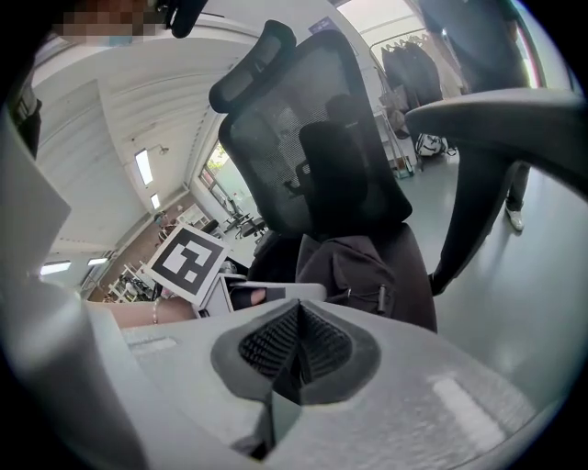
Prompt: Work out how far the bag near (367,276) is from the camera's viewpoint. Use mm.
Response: 185 mm

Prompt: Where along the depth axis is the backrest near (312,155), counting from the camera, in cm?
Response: 34.5 cm

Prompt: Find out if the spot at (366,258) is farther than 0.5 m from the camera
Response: nope

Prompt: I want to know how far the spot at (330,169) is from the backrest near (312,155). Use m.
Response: 0.061 m

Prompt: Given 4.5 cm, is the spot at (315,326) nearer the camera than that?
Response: nope

